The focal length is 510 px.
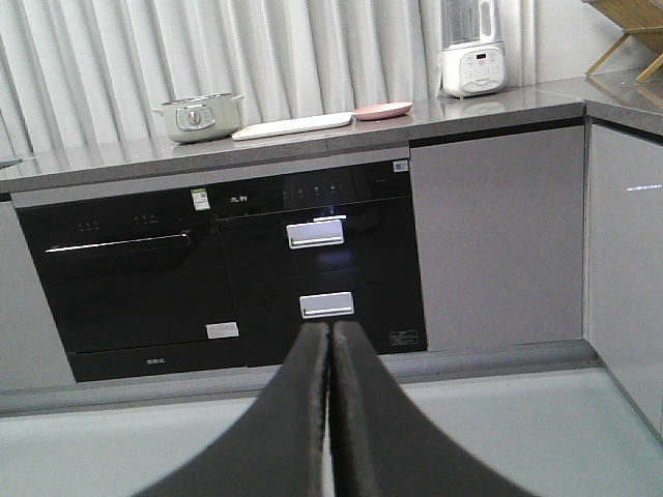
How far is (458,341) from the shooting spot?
161.7 cm

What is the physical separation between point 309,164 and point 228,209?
27.9 cm

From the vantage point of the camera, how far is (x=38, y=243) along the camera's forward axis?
5.182ft

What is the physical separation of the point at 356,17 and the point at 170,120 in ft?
2.59

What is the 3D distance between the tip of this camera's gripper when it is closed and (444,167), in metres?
1.36

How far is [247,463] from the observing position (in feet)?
0.21

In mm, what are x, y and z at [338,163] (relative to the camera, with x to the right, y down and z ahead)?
(19, -197, 1442)

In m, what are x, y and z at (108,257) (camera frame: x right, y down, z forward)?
(-0.683, 0.075, 1.580)

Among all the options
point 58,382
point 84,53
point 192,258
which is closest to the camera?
point 192,258

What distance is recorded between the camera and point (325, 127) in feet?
5.14

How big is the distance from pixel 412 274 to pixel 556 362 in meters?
0.55

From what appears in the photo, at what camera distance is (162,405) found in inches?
68.72

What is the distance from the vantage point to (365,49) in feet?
6.32

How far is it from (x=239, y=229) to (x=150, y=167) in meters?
0.31

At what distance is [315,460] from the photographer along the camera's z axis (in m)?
0.07

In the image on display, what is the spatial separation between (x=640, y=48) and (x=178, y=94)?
1716 mm

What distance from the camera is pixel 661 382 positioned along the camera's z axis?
1142 mm

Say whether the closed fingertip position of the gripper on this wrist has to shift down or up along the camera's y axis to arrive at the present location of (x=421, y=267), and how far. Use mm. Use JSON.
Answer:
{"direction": "down", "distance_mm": 75}

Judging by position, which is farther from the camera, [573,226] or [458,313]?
[458,313]

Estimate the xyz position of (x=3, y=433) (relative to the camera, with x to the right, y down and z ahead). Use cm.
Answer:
(-109.7, 67.3, 172.5)

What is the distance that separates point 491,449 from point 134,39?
1.87 metres

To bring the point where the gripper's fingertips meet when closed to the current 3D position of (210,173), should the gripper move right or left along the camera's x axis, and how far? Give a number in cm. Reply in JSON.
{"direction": "left", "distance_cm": 34.6}

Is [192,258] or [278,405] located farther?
[192,258]

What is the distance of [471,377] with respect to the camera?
1.65 meters

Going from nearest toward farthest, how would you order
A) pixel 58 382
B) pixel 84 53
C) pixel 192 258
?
pixel 192 258 < pixel 58 382 < pixel 84 53

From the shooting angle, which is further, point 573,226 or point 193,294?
point 193,294

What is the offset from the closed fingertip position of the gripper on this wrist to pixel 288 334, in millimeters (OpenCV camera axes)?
(-138, 299, 1527)
